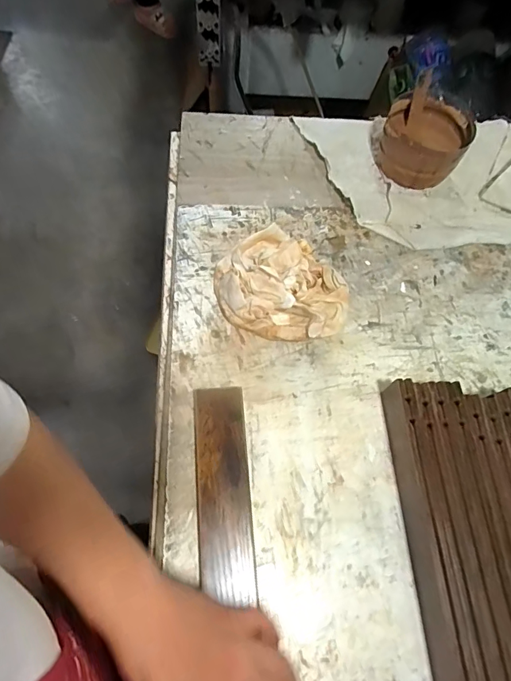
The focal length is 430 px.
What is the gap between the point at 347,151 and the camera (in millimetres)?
574

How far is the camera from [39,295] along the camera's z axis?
1503mm

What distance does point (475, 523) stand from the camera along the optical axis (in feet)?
1.175

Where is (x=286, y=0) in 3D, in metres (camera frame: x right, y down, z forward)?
(0.083, -0.923, 1.169)

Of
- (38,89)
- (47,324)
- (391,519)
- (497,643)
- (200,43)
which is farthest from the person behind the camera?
(38,89)

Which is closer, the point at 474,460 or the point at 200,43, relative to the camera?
the point at 474,460

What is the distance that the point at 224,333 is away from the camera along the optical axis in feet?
1.492

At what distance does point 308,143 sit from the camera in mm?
580

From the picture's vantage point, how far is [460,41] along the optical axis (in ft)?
3.962

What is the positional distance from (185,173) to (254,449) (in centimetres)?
35.6

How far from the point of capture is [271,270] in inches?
17.11

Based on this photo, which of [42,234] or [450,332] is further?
[42,234]

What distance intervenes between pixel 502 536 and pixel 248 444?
227mm

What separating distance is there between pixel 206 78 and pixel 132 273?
2.635 feet

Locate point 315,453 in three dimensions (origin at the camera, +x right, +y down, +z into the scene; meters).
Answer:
(0.057, 0.108, 0.411)

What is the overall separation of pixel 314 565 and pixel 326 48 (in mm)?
1430

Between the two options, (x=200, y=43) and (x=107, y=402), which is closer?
(x=200, y=43)

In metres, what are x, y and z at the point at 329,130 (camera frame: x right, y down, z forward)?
(0.102, -0.289, 0.592)

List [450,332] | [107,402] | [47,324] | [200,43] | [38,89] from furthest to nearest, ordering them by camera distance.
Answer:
[38,89], [107,402], [47,324], [200,43], [450,332]

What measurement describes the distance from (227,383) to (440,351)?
9.22 inches

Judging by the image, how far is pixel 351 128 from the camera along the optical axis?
59.5 centimetres

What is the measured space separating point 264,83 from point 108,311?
90.5cm

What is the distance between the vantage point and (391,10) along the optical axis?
47.54 inches
